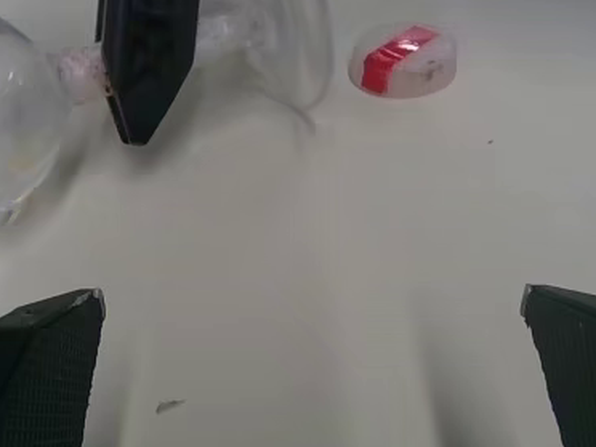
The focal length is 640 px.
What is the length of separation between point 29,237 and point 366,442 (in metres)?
0.123

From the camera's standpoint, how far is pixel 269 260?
0.599 feet

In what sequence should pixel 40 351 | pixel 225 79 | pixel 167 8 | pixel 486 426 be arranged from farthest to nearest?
pixel 225 79 → pixel 167 8 → pixel 486 426 → pixel 40 351

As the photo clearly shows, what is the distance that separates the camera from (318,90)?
246 millimetres

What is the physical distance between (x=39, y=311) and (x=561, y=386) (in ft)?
0.250

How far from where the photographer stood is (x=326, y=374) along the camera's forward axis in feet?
0.502

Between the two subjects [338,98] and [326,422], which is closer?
[326,422]

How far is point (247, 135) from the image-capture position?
228mm

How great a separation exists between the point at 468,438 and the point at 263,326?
58 millimetres

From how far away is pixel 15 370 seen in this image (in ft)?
0.221

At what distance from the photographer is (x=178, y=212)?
200 millimetres

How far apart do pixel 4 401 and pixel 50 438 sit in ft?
0.047

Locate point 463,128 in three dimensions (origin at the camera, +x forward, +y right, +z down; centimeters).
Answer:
(22.5, 5.8, -3.3)

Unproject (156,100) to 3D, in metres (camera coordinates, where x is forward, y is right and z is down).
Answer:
(0.198, -0.045, -0.039)

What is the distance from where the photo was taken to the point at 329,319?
0.543 feet

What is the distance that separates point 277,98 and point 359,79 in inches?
1.25

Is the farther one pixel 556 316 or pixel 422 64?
pixel 422 64

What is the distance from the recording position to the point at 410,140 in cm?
22.2

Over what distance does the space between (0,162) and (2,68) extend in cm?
2.8

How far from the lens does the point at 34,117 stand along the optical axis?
7.38 inches

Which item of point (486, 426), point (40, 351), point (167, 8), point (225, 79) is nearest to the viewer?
point (40, 351)

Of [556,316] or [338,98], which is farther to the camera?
[338,98]

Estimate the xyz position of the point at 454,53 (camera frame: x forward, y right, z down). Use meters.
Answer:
(0.240, 0.058, -0.063)
